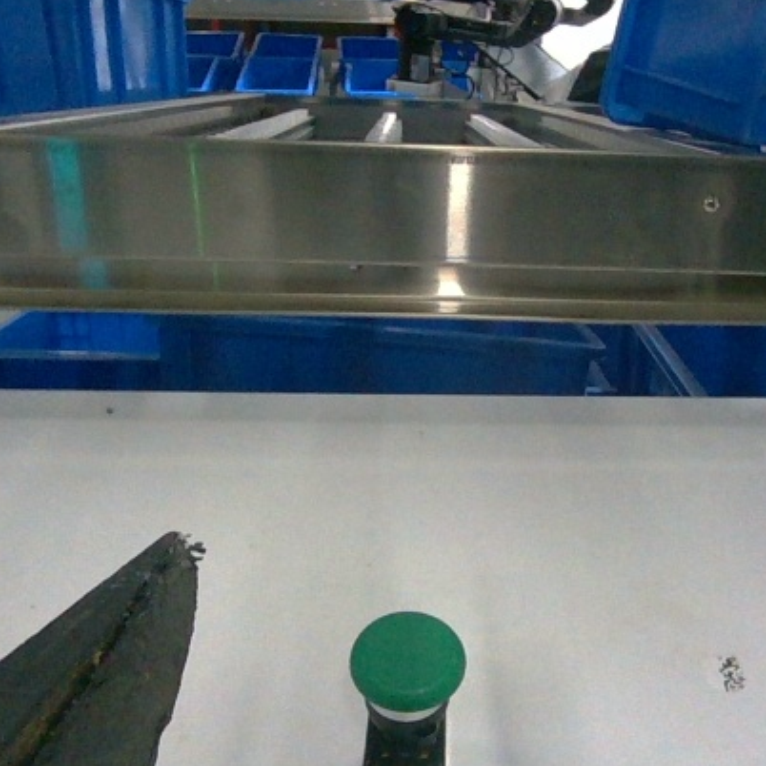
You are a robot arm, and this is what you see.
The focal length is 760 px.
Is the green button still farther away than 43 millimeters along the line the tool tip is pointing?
yes
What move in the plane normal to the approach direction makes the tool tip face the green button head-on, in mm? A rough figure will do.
left: 20 millimeters; down: 117 millimeters
